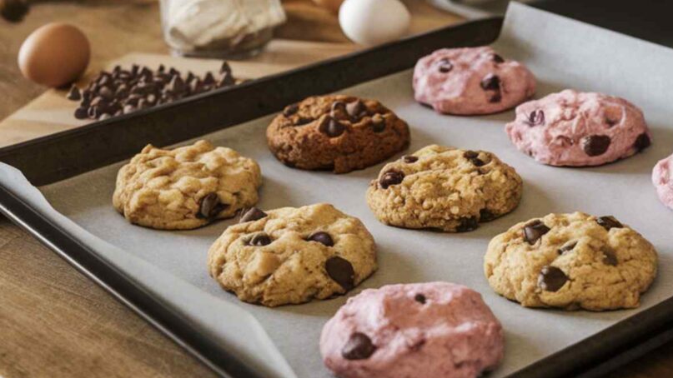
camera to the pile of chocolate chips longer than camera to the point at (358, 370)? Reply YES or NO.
YES.
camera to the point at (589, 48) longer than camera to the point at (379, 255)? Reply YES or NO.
YES.
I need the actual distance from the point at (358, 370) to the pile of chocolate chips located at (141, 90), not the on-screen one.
1.3 ft.
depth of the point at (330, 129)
4.4 ft.
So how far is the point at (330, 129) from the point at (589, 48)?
0.8 ft.
